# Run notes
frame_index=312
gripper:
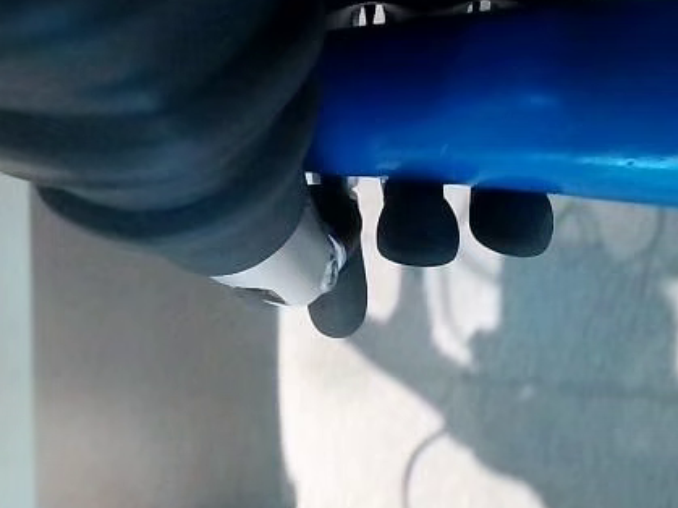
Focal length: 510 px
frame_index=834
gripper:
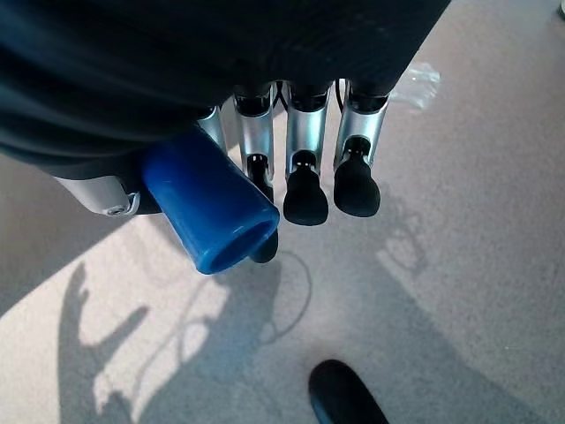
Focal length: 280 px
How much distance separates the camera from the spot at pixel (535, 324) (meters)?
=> Somewhere near 0.37 m.
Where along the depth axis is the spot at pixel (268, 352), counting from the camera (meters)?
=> 0.38 m from the camera.
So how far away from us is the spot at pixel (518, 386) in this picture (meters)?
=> Looks like 0.35 m.
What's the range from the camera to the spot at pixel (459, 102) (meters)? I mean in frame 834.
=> It's 0.47 m away.
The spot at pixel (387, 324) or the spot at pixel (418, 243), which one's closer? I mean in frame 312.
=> I'd say the spot at pixel (418, 243).
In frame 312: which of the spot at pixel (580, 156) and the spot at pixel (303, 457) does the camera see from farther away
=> The spot at pixel (303, 457) is the more distant one.
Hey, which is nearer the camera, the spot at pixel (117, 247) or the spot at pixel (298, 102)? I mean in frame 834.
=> The spot at pixel (298, 102) is nearer.
